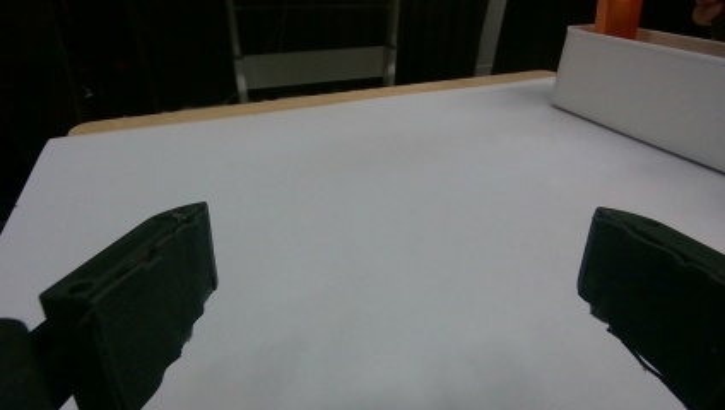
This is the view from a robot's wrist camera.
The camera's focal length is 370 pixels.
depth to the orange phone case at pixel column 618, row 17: 42.3 cm
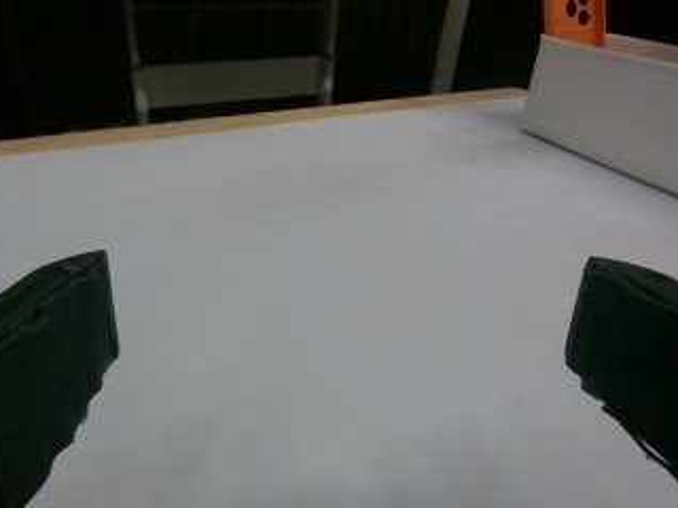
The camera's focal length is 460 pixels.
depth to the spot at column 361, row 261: 28.0 cm
